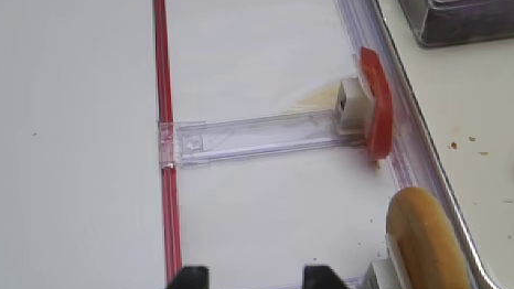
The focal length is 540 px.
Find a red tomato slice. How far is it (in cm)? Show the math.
Pixel: (379, 139)
Endpoints: (374, 52), (382, 158)
Size in pixels = sqrt((382 - 374)^2 + (158 - 52)^2) = 106 px
Actual size: about 7.7 cm
Depth = focal length * actual size / size in pixels = 540 * 7.7 / 106 = 39.2 cm
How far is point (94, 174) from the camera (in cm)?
39.5
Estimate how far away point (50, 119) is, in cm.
42.4
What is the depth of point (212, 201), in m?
0.379
